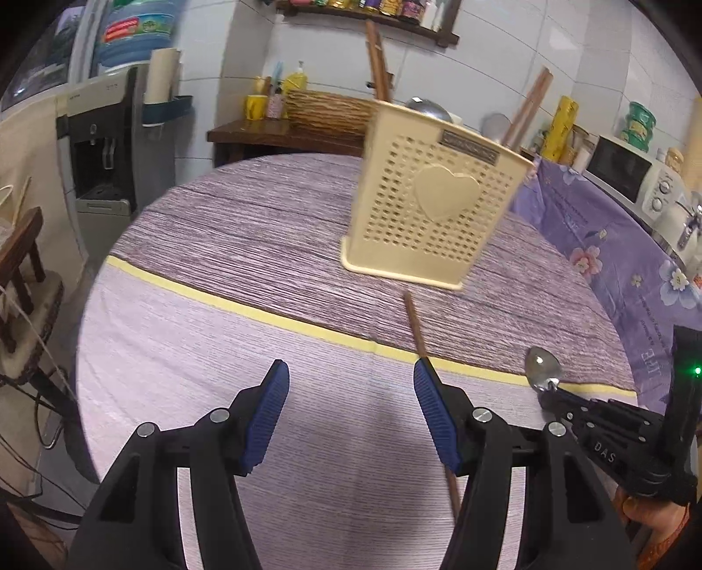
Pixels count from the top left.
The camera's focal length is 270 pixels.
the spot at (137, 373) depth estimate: 13 cm
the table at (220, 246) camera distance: 24 cm
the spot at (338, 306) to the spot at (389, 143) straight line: 13 cm
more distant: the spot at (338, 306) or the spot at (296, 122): The spot at (296, 122)
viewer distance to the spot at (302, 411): 15 cm
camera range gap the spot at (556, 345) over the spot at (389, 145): 7 cm
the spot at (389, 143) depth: 17 cm
